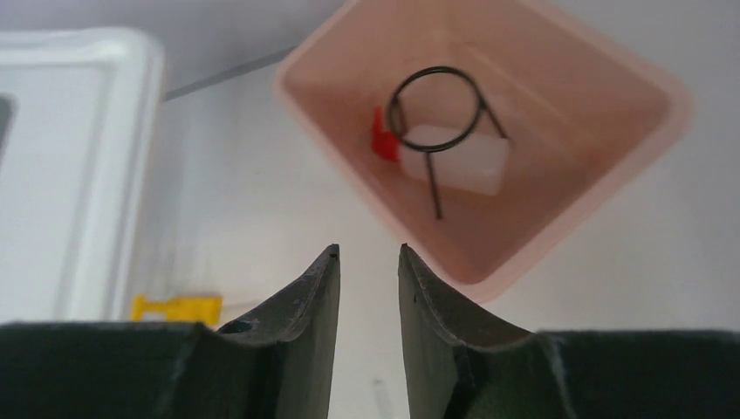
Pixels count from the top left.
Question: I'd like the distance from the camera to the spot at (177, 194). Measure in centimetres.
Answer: 56.1cm

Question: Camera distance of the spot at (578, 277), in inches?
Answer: 14.4in

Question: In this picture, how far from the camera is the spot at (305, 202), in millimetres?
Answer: 487mm

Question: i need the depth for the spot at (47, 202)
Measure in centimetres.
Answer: 24.1cm

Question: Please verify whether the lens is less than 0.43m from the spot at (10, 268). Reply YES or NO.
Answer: YES

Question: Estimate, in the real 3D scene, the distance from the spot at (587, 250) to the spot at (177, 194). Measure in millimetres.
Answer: 544mm

